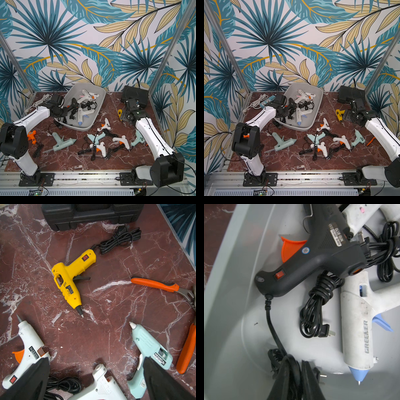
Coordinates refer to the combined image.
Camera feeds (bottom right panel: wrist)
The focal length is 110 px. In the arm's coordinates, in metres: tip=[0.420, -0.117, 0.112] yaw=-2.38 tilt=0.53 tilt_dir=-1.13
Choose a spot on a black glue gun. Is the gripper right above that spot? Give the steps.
Black glue gun: at (325, 255)
Where the gripper would land: (295, 365)
Error right in the image: about 0.044 m
Error up in the image: about 0.107 m
Image right, in the arm's axes = (cos(yaw), sin(yaw)) = (cos(-2.38), sin(-2.38)) = (-0.724, -0.690)
Image up, in the arm's axes = (-sin(yaw), cos(yaw)) = (0.690, -0.724)
Move = error right * image right + error up * image up = 0.044 * (-0.724, -0.690) + 0.107 * (0.690, -0.724) = (0.042, -0.108) m
Target = tip + move = (0.420, -0.117) + (0.042, -0.108) = (0.462, -0.225) m
Distance to move = sqrt(0.042^2 + (-0.108)^2) = 0.116 m
Lined up (within 0.02 m)? 0.116 >= 0.02, so no
